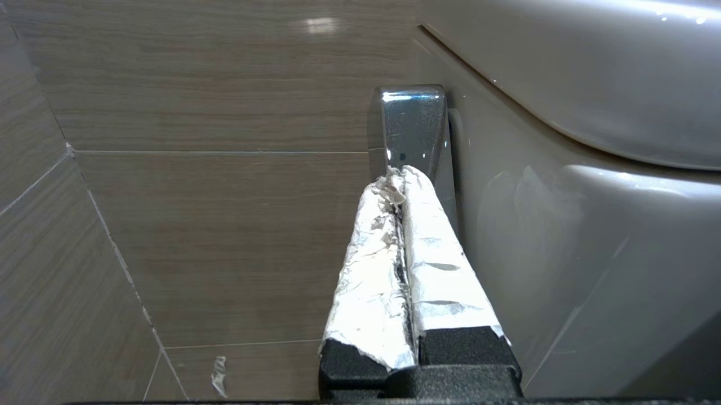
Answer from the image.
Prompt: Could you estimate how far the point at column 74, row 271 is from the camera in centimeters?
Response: 42.2cm

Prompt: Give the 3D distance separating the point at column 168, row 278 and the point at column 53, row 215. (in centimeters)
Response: 15.3cm

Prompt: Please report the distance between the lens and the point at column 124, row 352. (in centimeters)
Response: 53.7cm

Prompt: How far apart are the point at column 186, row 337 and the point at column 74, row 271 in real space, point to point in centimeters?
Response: 20.5cm

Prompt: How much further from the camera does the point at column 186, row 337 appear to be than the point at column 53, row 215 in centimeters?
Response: 17.8cm

